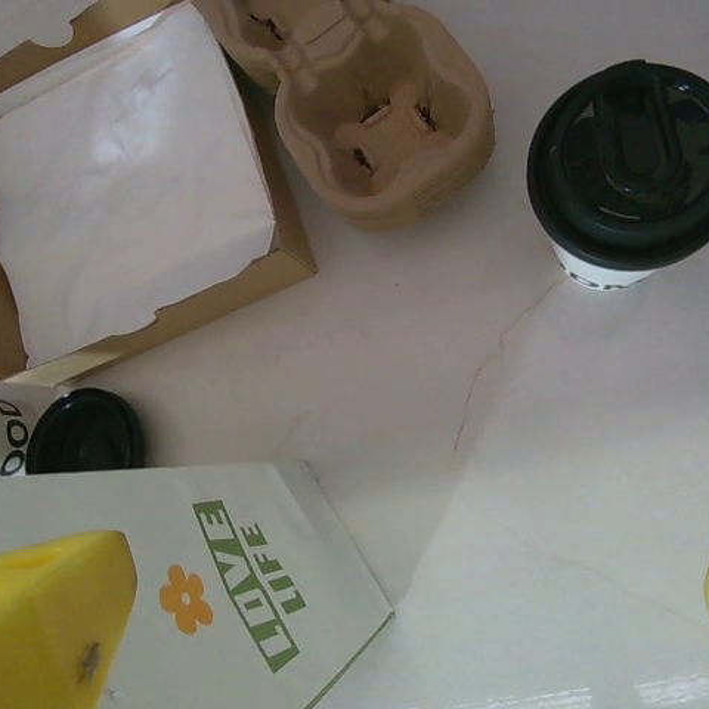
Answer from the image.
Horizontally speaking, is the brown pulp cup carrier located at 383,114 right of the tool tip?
No.
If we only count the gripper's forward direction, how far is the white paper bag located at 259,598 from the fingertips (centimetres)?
10.0 centimetres.
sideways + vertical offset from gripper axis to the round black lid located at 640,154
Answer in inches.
Right by 3.5 inches, then up by 1.6 inches.
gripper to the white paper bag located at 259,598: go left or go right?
Left.
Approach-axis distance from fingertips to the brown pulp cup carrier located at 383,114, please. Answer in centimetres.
30.8 centimetres.
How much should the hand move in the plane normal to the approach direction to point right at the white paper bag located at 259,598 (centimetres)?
Left by 6.6 centimetres, then down by 12.7 centimetres.
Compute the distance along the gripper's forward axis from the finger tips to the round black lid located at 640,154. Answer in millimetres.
174 millimetres.
